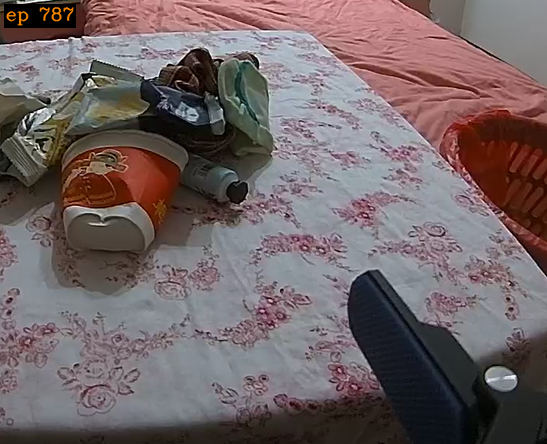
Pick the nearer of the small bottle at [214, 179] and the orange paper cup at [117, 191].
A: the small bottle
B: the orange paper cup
B
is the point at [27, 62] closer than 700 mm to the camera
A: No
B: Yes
B
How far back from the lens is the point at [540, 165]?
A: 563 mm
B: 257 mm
A
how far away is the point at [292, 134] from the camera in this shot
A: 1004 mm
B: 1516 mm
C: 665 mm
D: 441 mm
D
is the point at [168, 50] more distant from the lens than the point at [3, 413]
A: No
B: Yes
B
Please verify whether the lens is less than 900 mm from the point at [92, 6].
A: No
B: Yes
A
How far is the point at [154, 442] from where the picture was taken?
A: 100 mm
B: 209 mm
B
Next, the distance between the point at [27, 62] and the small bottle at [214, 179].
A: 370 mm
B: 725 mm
A
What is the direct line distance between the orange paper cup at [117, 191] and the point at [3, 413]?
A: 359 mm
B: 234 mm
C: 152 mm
C
